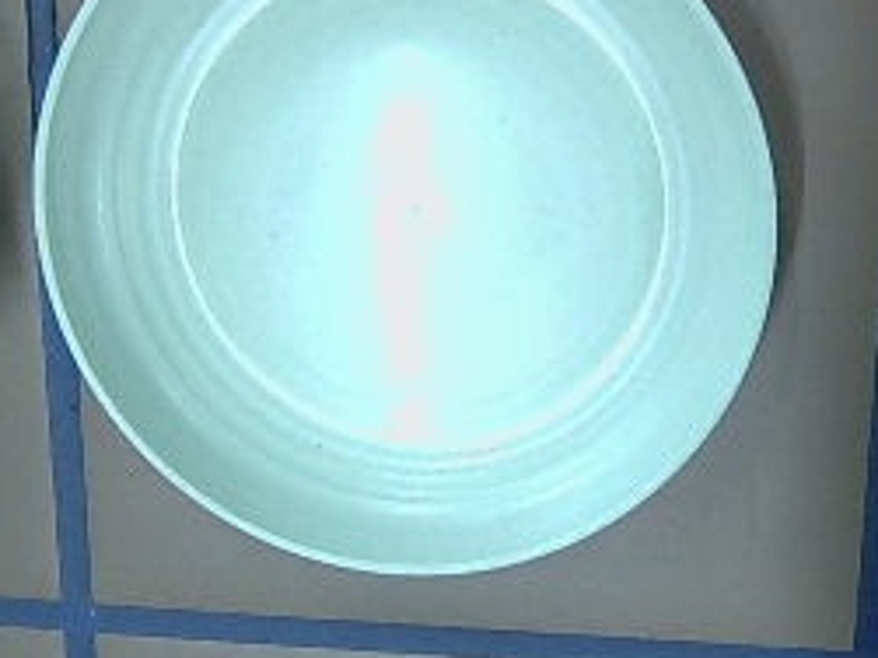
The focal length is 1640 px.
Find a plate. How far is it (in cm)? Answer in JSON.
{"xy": [407, 183], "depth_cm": 44.5}
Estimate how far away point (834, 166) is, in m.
0.44
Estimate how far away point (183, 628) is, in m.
0.49
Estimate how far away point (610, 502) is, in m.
0.45
